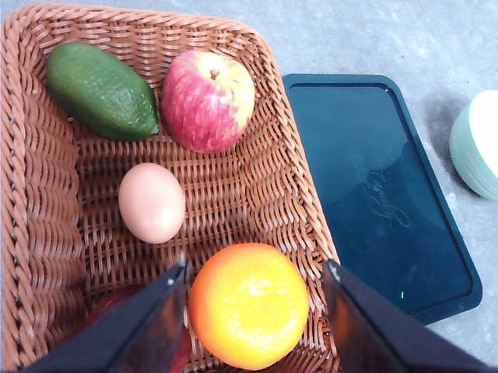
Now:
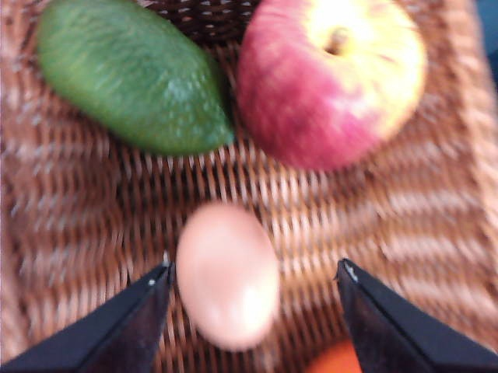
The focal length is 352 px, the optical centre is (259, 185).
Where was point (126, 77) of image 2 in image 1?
[102, 78]
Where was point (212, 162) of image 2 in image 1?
[141, 152]
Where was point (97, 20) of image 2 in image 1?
[89, 53]
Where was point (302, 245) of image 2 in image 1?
[200, 204]
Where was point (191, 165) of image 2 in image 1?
[128, 154]
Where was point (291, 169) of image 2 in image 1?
[194, 159]
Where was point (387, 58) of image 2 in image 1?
[237, 81]
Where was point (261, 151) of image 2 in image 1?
[174, 146]
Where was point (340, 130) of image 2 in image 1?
[216, 111]
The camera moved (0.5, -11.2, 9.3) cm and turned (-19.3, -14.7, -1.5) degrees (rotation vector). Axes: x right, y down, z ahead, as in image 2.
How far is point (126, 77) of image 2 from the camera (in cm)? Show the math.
Match in image 1: (102, 78)
Lens distortion: small
Corrected for the turn = (102, 78) rotated by (19.3, 14.7, 1.5) degrees = (189, -60)
Disparity in y = -60 - 77 = -137 px
Pixels from centre = -60 - 185 = -245 px
Depth = (focal length * move down - pixels from centre * move ahead) / disparity = (352 * (-11.2) - (-245) * 9.3) / (-137) = (-3942.4 - (-2278.5)) / (-137) = -1663.9 / (-137) = 12.1 cm
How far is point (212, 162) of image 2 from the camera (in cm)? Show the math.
Match in image 1: (141, 152)
Lens distortion: small
Corrected for the turn = (141, 152) rotated by (19.3, 14.7, 1.5) degrees = (232, 26)
Disparity in y = 26 - 162 = -136 px
Pixels from centre = 26 - 185 = -159 px
Depth = (focal length * move down - pixels from centre * move ahead) / disparity = (352 * (-11.2) - (-159) * 9.3) / (-136) = (-3942.4 - (-1478.7)) / (-136) = -2463.7 / (-136) = 18.1 cm
